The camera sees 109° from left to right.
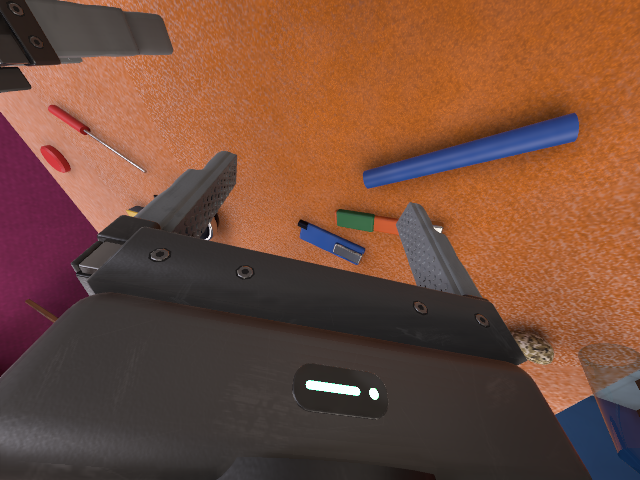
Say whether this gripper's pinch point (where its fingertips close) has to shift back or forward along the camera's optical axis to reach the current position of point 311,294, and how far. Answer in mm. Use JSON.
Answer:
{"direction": "back", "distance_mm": 89}

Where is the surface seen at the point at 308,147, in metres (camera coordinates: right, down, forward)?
(-0.019, -0.151, 0.376)

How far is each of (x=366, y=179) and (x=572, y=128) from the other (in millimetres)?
211

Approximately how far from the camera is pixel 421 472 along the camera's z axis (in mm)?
37

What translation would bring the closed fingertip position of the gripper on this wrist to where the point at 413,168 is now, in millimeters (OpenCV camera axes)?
(120, -63, 152)

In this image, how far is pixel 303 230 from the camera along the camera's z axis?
0.479 metres

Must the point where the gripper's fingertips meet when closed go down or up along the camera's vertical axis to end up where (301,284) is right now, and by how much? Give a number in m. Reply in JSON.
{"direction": "down", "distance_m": 0.043}

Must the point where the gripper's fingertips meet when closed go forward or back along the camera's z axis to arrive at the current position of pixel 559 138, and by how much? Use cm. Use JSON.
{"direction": "forward", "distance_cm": 7.9}

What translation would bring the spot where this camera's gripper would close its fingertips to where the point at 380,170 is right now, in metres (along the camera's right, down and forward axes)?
(0.083, -0.068, 0.177)

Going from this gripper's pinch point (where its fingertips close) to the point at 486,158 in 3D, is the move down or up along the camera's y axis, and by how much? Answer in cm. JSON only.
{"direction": "up", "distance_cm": 6.3}

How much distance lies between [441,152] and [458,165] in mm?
26

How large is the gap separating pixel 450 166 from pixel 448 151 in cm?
1.8

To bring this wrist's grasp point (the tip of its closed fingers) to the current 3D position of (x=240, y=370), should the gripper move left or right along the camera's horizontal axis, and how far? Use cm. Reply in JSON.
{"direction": "left", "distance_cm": 1.7}

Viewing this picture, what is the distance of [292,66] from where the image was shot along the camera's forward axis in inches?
12.40

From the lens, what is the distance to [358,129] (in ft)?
1.074

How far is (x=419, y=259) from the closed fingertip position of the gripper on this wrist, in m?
0.070

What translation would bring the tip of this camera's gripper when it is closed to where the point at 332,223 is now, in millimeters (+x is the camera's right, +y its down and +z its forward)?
(22, -1, 299)

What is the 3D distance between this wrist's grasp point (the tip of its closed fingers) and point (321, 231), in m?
0.311

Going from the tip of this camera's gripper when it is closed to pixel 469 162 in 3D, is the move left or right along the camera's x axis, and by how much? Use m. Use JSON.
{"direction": "right", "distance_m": 0.175}

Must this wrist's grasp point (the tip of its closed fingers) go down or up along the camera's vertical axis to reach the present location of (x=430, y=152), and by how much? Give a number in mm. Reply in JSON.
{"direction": "up", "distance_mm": 86}
